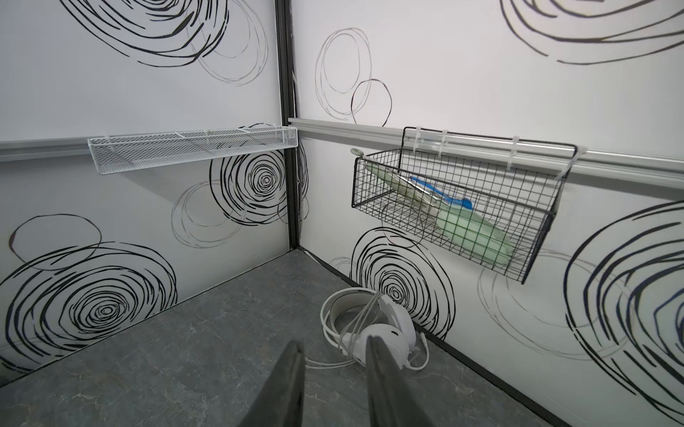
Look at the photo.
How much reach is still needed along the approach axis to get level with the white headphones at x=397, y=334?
0.245 meters in the pointing direction.
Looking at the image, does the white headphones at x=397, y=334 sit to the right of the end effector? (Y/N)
Y
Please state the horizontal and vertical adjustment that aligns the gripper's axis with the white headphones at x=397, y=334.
The gripper should go 0.124 meters to the right and 0.311 meters down.
